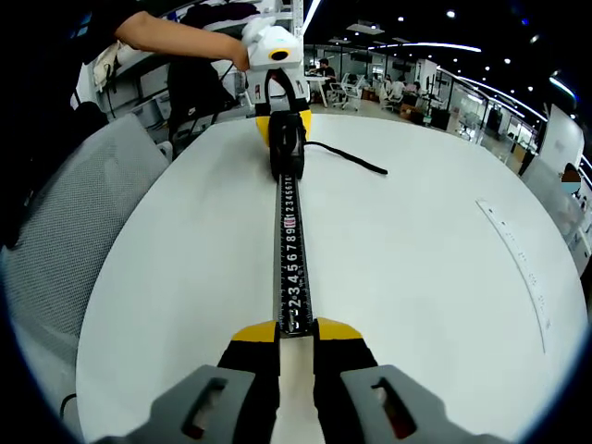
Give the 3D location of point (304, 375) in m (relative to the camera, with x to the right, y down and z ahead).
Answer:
(0.004, 0.099, 0.106)

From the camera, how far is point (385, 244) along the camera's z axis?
0.183 meters

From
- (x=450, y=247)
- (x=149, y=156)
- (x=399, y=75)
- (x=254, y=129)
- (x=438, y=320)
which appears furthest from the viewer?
(x=399, y=75)

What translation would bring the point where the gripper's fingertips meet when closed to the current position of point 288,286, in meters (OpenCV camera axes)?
(-0.012, -0.021, 0.010)

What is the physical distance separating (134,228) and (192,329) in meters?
0.185

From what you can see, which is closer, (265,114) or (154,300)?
(154,300)

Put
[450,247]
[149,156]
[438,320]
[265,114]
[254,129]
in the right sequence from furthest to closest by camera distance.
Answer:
[254,129] > [149,156] > [265,114] > [450,247] > [438,320]

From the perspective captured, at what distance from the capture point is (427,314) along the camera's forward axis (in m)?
0.130

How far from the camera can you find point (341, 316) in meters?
0.136

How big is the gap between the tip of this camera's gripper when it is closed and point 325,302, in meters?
0.025

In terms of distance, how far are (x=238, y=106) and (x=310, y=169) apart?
3.106 ft

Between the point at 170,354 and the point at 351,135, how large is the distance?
1.580 feet

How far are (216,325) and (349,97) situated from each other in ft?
15.274

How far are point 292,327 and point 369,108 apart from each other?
5.033 metres

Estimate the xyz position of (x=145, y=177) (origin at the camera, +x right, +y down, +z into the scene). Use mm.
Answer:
(-295, -99, 280)

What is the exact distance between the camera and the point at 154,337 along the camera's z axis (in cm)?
11.4

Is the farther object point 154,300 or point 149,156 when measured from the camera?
point 149,156

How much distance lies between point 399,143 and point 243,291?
17.25 inches

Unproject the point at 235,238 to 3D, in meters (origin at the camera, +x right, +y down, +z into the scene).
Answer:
(-0.065, 0.010, 0.192)

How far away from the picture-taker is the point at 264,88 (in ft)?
0.762

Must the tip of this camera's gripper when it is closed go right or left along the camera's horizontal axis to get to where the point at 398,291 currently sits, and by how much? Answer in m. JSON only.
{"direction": "right", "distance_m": 0.081}

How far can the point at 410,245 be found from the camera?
18.2 cm

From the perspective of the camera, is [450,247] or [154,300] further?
[450,247]

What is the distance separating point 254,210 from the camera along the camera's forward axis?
0.723ft

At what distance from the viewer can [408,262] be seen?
16.8 cm

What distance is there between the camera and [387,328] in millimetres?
126

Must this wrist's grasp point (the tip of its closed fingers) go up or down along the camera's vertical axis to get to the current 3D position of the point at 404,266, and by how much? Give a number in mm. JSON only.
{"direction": "up", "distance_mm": 26}
